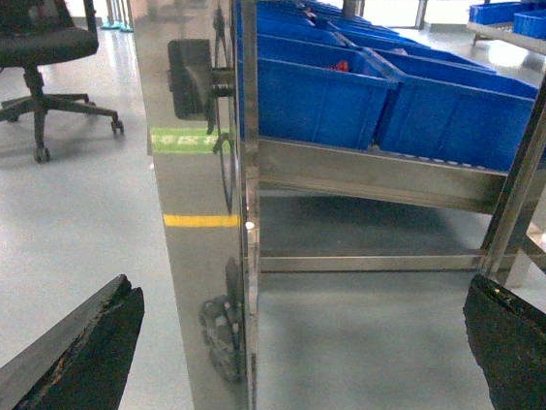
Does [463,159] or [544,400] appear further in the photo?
[463,159]

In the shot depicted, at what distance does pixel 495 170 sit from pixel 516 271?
9.21 inches

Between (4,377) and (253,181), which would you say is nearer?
(4,377)

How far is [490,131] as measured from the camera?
87.2 cm

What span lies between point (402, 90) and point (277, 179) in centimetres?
32.1

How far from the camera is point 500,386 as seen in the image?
8.9 centimetres

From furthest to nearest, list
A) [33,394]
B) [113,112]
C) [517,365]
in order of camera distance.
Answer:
[113,112], [517,365], [33,394]

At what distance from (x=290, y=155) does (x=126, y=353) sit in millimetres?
757

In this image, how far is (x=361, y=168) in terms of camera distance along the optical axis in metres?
0.85

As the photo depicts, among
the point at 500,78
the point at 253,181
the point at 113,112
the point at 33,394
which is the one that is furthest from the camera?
the point at 113,112

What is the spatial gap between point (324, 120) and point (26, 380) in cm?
81.7

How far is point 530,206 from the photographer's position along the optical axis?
77.5 cm

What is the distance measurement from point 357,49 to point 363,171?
0.45 metres

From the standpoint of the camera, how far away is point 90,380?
2.97 inches

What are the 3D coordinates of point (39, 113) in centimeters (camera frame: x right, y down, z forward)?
(-97.0, -37.9, 158.9)

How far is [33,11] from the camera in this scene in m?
1.64

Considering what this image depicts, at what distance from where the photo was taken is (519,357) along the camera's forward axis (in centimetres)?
8.2

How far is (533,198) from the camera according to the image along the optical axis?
76.4 centimetres

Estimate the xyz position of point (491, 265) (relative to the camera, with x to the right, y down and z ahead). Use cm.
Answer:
(51.0, 14.1, 91.7)

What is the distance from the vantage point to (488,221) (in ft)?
3.94

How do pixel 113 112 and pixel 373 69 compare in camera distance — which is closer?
pixel 373 69

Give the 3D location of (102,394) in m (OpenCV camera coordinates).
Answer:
(-0.036, 0.039, 0.080)

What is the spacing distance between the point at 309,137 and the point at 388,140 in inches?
7.07
